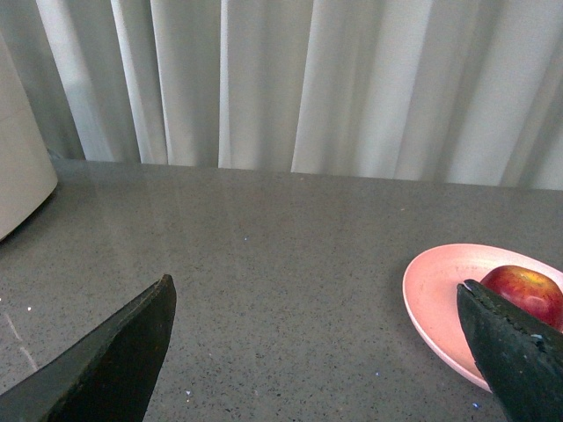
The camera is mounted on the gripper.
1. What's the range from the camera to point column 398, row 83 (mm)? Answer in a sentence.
The camera is 602 mm from point column 398, row 83.
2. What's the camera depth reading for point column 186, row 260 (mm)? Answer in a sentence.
That's 491 mm.
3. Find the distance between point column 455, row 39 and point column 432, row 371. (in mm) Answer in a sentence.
My estimate is 514 mm.
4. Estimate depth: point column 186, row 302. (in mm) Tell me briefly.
Maybe 423 mm.
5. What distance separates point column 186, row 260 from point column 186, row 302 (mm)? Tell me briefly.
83 mm
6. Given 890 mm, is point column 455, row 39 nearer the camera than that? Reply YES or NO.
YES
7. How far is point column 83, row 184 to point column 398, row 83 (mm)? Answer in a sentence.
They're about 625 mm apart.
